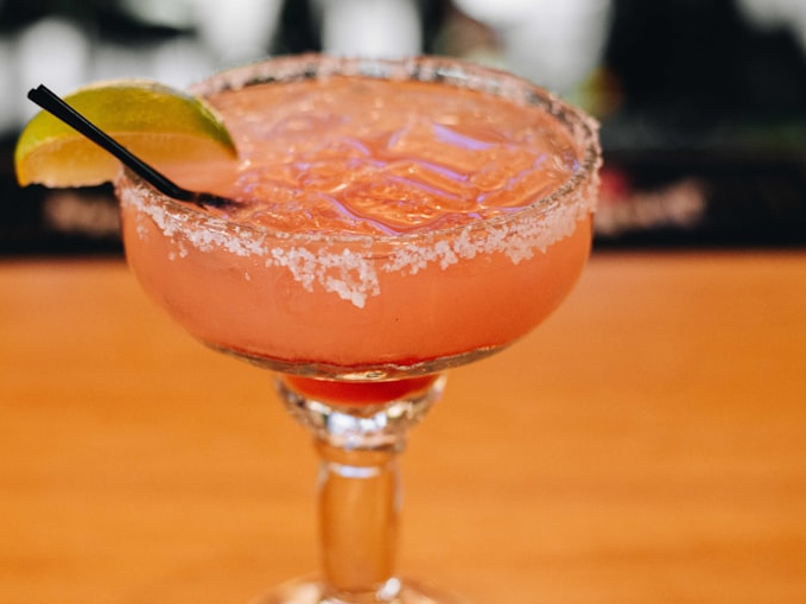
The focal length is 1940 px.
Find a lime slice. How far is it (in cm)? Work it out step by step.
Location: (135, 129)
Edges: (14, 146), (230, 137)
Apparent size = sqrt((230 - 14)^2 + (146 - 137)^2) = 216 px
Physical size: about 5.3 cm
Distance = focal length * physical size / apparent size = 1940 * 5.3 / 216 = 47.6 cm
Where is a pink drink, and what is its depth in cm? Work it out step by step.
Location: (373, 217)
Edges: (127, 256), (594, 182)
Apparent size = sqrt((594 - 127)^2 + (256 - 182)^2) = 473 px
Physical size: about 11.3 cm
Distance = focal length * physical size / apparent size = 1940 * 11.3 / 473 = 46.3 cm
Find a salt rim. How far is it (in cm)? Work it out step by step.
Location: (384, 254)
Edges: (124, 204), (597, 169)
Apparent size = sqrt((597 - 124)^2 + (204 - 169)^2) = 474 px
Physical size: about 11.0 cm
Distance = focal length * physical size / apparent size = 1940 * 11.0 / 474 = 45.0 cm
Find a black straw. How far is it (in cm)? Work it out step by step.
Location: (121, 151)
Edges: (29, 91), (228, 205)
Apparent size = sqrt((228 - 29)^2 + (205 - 91)^2) = 229 px
Physical size: about 5.4 cm
Distance = focal length * physical size / apparent size = 1940 * 5.4 / 229 = 45.7 cm
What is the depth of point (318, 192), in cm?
47.2
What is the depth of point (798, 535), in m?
0.563
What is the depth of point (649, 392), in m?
0.633
